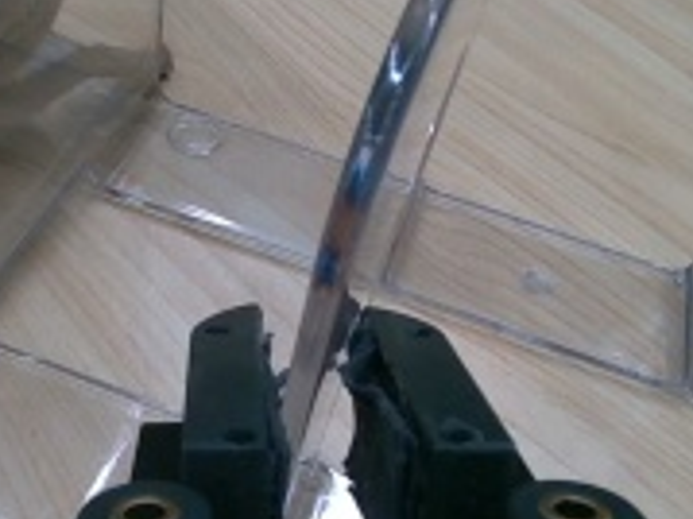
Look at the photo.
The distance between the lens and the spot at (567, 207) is 254 mm.
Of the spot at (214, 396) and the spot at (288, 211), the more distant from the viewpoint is the spot at (288, 211).
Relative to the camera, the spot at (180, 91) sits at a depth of 256 mm.
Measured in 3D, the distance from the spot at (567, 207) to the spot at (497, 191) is 20 mm.
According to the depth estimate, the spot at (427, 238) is 236 mm from the camera.
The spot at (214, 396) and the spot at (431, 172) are 179 mm apart.
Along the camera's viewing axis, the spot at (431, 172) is 254 mm out.
